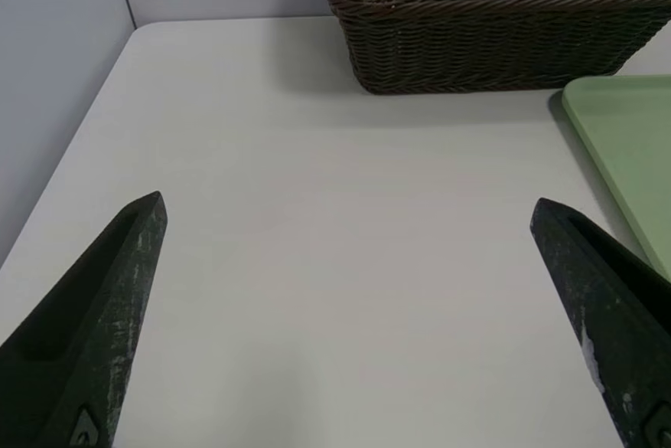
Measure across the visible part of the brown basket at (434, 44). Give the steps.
Actual size ≈ 25.2 cm
Edge pixels: (340, 20), (667, 20)
Size in pixels = 667 - 340 = 327 px
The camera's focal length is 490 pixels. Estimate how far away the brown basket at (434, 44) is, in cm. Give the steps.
Distance from the camera = focal length × actual size / size in pixels = 490 × 25.2 / 327 = 37.8 cm
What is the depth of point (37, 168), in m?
0.404
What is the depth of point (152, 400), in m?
0.265
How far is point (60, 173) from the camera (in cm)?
39.8
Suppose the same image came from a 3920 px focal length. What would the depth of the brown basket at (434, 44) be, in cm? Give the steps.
Distance from the camera = focal length × actual size / size in pixels = 3920 × 25.2 / 327 = 302.1 cm
